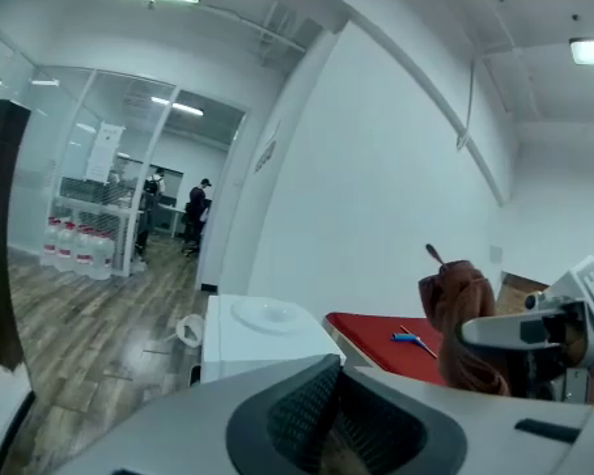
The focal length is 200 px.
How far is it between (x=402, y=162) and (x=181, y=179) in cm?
541.9

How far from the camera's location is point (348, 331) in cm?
72.4

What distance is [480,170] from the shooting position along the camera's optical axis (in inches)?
48.15

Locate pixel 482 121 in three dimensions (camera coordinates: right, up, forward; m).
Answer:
(1.382, 1.016, 1.066)

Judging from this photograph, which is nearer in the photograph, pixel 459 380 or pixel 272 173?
pixel 459 380

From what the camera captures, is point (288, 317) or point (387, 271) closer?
point (288, 317)

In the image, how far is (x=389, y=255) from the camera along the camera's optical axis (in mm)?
945

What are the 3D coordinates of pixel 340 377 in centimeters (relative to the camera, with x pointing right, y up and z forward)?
(2.1, -7.3, 8.6)

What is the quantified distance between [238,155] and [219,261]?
1.303 meters

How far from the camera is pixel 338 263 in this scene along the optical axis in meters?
0.842

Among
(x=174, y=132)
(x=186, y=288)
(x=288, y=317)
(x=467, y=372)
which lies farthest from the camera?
(x=174, y=132)

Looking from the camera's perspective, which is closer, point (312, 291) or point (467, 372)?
point (467, 372)

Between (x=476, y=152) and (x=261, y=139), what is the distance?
2025mm

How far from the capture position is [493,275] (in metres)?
1.462

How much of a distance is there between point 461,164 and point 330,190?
1.116 meters

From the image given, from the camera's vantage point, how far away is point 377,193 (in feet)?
2.847

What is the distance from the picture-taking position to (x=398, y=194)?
36.00 inches

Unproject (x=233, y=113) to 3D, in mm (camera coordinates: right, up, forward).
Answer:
(-1327, 2496, 3776)

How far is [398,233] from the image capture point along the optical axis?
948mm

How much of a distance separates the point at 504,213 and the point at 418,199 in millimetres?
1721

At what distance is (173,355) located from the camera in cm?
119.0

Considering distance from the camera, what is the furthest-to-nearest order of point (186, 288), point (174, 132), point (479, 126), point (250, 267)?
point (174, 132)
point (186, 288)
point (479, 126)
point (250, 267)

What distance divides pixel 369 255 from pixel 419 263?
428mm
